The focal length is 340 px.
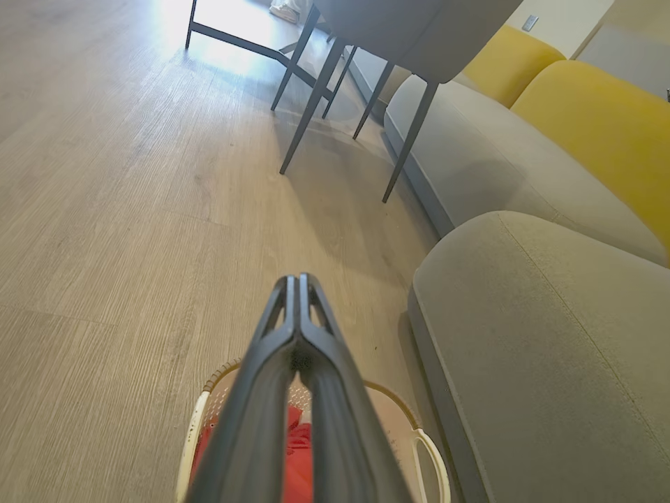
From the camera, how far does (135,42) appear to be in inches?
51.28

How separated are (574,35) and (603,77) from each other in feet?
2.36

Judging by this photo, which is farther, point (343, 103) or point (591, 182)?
point (343, 103)

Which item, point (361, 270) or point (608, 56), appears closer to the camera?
point (361, 270)

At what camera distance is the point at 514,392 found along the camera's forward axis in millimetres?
495

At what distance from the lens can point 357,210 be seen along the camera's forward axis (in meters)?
1.09

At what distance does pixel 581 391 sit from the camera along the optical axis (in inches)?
17.04

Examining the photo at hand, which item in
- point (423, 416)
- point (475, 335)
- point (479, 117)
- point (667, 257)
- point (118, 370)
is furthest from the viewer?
point (479, 117)

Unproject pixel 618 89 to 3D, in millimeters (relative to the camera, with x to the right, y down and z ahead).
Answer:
(1148, -658, 1404)

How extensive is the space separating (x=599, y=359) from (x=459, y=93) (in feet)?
3.97

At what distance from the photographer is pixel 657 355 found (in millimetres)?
445

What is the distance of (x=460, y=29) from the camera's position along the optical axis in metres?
0.84

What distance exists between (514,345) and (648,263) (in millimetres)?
411

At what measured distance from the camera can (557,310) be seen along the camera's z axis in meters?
0.49

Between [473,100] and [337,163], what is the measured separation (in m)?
0.59

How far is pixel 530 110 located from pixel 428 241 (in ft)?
3.56

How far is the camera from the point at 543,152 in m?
1.09

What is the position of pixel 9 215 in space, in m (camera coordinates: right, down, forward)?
(-0.612, -0.067, 0.573)

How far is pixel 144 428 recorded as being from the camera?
446 mm

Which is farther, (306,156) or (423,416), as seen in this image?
(306,156)

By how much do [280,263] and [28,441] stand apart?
1.710 ft

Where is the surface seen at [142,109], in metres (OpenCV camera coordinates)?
(-0.603, -0.447, 0.998)

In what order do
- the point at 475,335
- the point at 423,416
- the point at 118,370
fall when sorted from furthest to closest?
the point at 423,416, the point at 475,335, the point at 118,370
